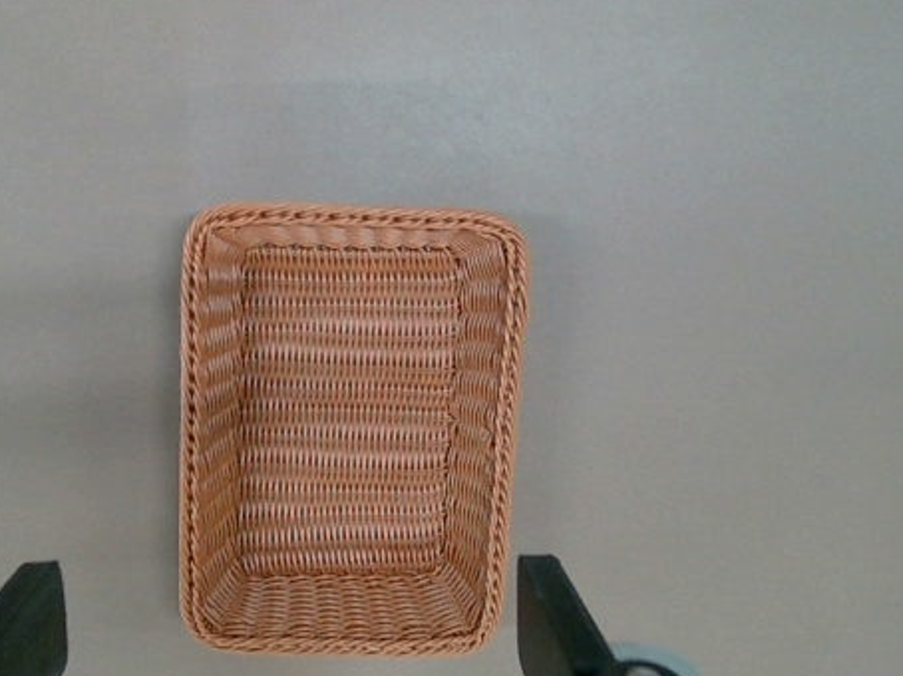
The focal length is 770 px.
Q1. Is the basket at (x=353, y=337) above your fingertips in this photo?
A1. Yes

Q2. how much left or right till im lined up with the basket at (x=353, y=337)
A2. 23mm right

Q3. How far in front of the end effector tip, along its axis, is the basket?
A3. About 435mm

